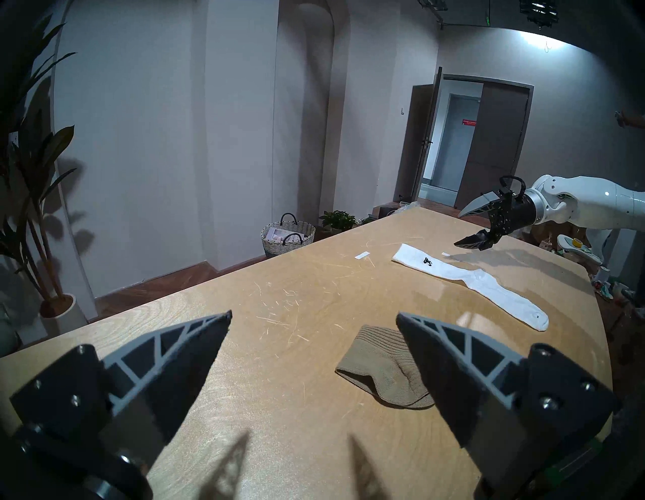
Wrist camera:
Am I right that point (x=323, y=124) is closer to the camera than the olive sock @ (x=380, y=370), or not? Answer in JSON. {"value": false}
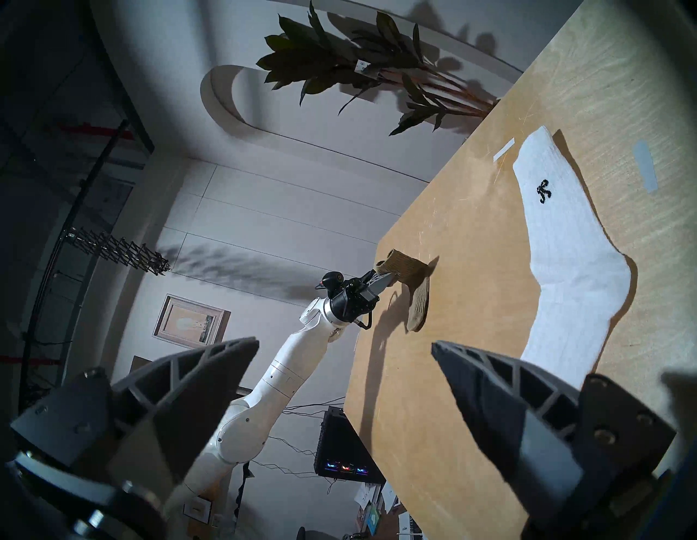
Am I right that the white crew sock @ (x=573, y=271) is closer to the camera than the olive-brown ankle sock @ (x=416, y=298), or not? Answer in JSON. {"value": true}
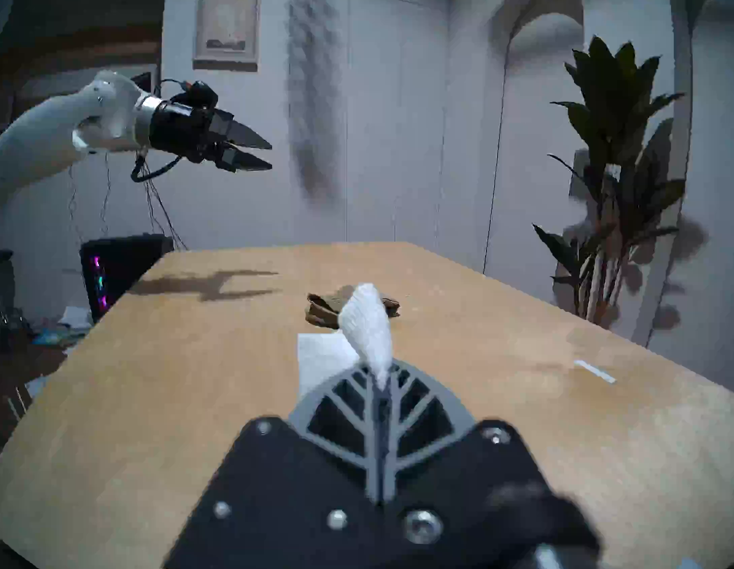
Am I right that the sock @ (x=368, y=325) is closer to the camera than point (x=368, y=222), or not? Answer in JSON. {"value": true}
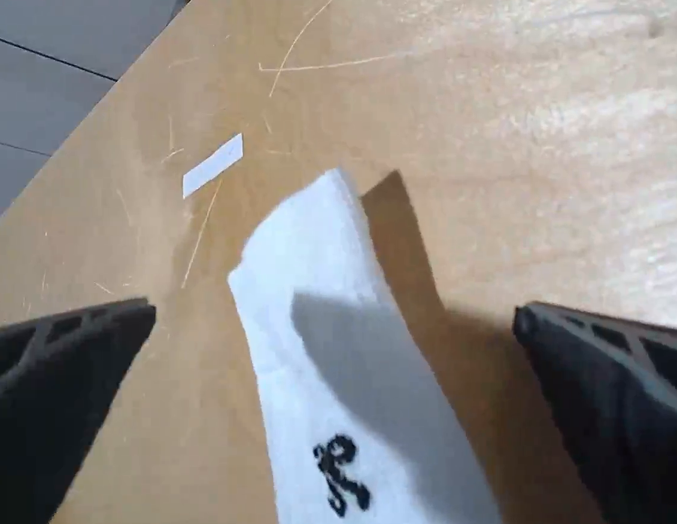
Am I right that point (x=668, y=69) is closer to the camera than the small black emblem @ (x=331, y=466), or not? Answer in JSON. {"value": true}
